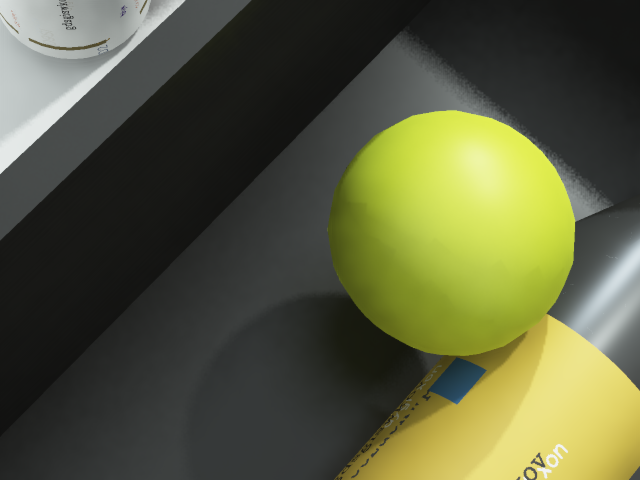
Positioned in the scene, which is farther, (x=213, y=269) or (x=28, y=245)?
(x=213, y=269)

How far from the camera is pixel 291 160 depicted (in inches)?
19.37

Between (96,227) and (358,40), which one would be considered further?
(358,40)

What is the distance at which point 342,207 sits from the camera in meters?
0.385

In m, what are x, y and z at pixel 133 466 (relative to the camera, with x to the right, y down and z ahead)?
(-0.069, 0.084, 0.454)

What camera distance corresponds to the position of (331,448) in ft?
1.514

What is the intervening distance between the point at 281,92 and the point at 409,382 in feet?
0.411

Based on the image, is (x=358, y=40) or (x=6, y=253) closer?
(x=6, y=253)

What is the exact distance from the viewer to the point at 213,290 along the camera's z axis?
0.475 m

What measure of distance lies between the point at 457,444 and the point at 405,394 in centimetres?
7.7

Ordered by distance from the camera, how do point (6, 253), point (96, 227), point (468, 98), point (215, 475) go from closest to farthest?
point (6, 253)
point (96, 227)
point (215, 475)
point (468, 98)

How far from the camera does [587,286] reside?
1.353ft

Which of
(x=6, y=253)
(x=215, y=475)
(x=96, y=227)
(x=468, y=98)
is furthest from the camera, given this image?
(x=468, y=98)

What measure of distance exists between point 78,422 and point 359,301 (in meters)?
0.129

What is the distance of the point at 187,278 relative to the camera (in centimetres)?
47.5

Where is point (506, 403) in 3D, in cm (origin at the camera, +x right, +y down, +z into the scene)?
(6.0, 5.3, 39.7)

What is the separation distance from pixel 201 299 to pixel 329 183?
7.0 cm

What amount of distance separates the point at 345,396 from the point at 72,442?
103mm

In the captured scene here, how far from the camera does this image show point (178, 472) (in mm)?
454

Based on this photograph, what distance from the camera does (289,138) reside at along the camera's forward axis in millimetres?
486

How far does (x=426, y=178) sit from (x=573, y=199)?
0.490ft

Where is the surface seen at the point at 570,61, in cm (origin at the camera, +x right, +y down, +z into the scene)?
(10.5, -7.5, 51.5)

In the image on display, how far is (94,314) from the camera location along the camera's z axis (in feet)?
1.426
